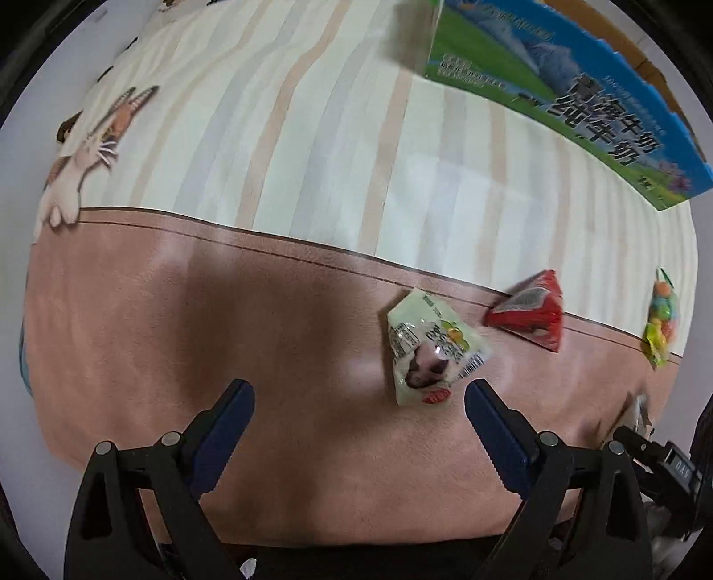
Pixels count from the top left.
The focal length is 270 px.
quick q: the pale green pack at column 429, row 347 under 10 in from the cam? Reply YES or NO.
YES
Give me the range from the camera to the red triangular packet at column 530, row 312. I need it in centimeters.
15.3 cm.
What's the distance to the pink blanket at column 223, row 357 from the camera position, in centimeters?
Approximately 16.8 cm.
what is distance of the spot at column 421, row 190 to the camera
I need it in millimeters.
Estimated at 165 mm.
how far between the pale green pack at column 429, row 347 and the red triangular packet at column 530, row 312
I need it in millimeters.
About 73 mm, straight-line.
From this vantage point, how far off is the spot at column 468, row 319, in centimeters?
Estimated at 16.7 cm.
